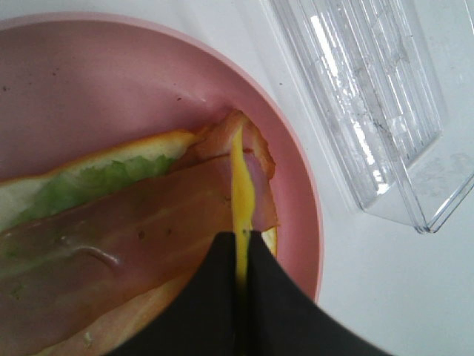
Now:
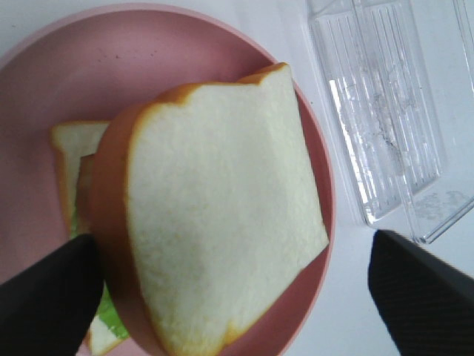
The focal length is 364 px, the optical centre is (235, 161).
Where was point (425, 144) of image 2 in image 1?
[421, 100]
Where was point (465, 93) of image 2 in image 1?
[464, 36]
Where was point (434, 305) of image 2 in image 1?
on the gripper
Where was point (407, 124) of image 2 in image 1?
[399, 84]
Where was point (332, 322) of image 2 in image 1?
hidden
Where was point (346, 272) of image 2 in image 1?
[345, 267]
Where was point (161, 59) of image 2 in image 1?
[66, 78]
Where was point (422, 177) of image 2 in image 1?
[421, 140]
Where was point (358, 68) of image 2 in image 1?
[334, 29]
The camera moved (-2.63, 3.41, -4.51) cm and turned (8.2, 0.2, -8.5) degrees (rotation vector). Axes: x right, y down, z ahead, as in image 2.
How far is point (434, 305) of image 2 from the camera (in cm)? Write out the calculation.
Match in image 1: it moves with the camera, so can't triangulate
Estimated depth: about 8.8 cm
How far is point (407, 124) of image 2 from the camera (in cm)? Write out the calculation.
Match in image 1: (399, 84)
Lens distortion: small
Without the rotation = (399, 84) rotated by (-8.2, -0.2, 8.5) degrees = (401, 161)
Disparity in y = 161 - 124 = 37 px
Pixels from centre = 161 - 161 = 0 px
Depth = (focal length * move down - pixels from centre * move ahead) / disparity = (364 * 3.41 - 0 * (-4.51)) / 37 = (1241.24 - 0) / 37 = 1241.24 / 37 = 33.5 cm
